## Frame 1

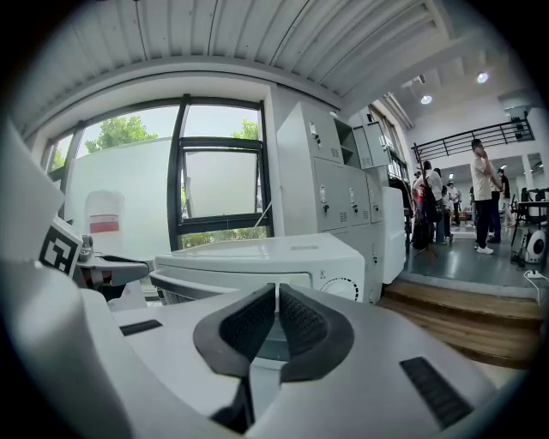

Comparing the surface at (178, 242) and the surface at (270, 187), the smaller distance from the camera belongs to the surface at (178, 242).
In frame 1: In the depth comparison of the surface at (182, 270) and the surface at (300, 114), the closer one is the surface at (182, 270).
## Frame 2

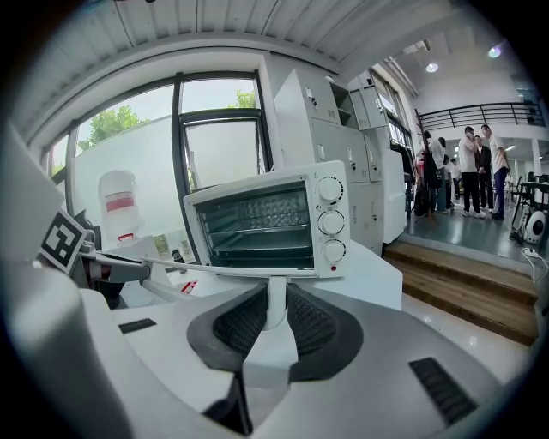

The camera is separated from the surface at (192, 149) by 113.1 cm.
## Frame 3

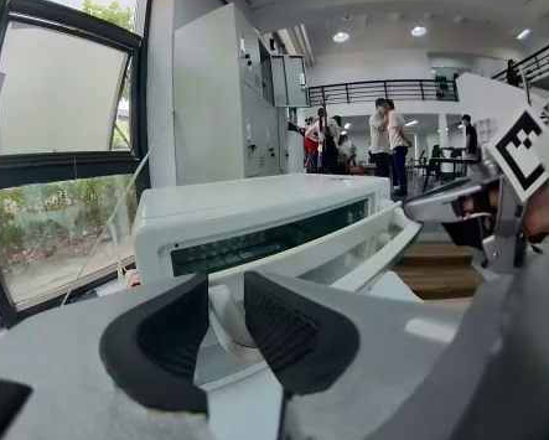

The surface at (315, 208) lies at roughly 22.9 cm from the camera.
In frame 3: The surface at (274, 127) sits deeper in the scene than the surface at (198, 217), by 101.3 cm.
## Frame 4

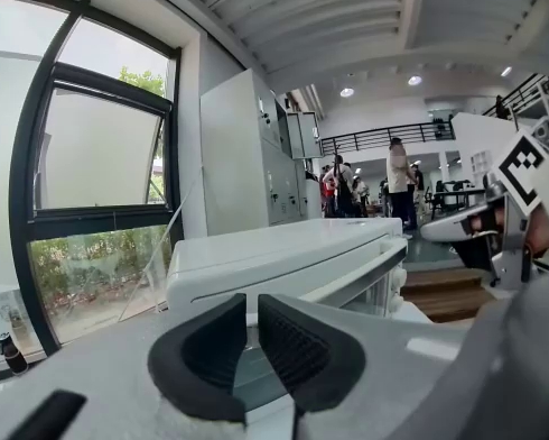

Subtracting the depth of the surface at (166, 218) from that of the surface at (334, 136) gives 528.7 cm.
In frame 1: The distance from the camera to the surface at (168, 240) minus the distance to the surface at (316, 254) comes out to 79.5 cm.
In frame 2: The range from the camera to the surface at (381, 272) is 27.3 cm.
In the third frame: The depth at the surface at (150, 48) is 68.9 cm.
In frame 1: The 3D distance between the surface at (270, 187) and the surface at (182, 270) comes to 118.3 cm.
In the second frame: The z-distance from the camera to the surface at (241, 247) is 37.8 cm.
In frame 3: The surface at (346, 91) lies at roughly 588.1 cm from the camera.
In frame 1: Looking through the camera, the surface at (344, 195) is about 80.4 cm away.
